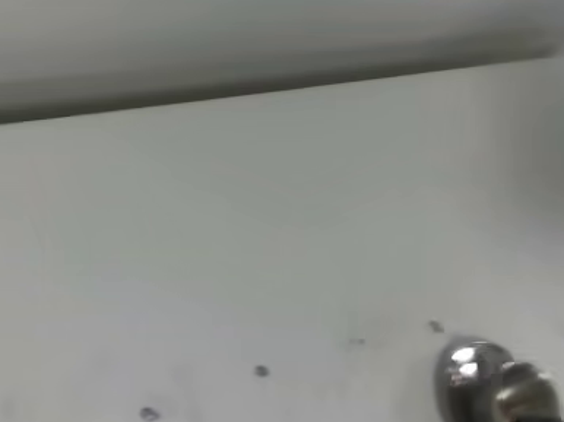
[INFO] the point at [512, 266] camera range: 730 mm
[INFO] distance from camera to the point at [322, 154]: 682 mm
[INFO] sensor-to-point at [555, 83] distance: 871 mm
